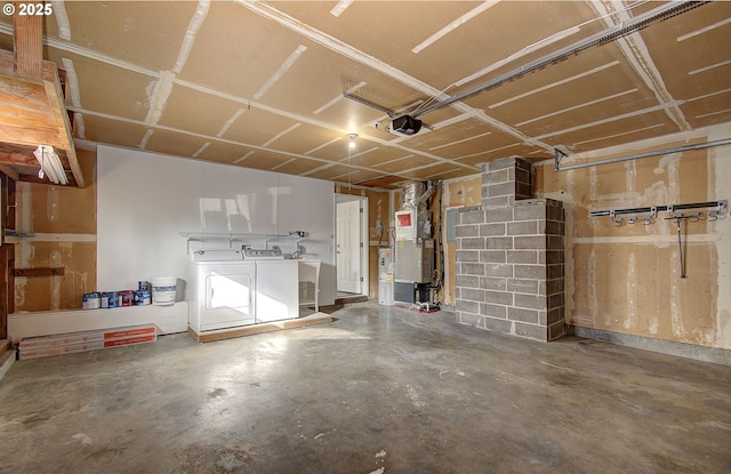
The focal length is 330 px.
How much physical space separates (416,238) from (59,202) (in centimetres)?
508

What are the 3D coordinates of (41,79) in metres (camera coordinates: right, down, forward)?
(-1.78, -0.86, 1.80)

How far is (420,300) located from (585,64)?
457 cm

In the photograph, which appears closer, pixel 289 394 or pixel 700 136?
pixel 289 394

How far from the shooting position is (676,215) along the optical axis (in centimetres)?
368

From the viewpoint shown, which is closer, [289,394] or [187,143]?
[289,394]

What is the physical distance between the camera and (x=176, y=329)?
4.44 meters

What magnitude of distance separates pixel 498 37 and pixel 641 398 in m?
2.94

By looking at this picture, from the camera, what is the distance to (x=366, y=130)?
144 inches

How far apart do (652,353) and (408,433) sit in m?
3.41

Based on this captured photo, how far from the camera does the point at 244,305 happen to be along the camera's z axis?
446 centimetres

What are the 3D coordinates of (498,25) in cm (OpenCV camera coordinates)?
(78, -123, 192)

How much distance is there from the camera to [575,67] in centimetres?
238

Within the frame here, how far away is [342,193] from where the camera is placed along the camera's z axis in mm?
6668

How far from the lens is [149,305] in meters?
4.26

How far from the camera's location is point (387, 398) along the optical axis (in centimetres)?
260

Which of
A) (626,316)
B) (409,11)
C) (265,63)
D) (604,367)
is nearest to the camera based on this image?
(409,11)

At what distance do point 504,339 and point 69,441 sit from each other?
421 centimetres

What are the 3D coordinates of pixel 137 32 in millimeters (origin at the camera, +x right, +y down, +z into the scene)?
(-1394, -1251, 2014)

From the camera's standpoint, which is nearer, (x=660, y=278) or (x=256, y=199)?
(x=660, y=278)

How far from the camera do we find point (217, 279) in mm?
4254

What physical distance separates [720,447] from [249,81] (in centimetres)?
401

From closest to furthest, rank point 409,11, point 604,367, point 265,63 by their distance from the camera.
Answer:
1. point 409,11
2. point 265,63
3. point 604,367
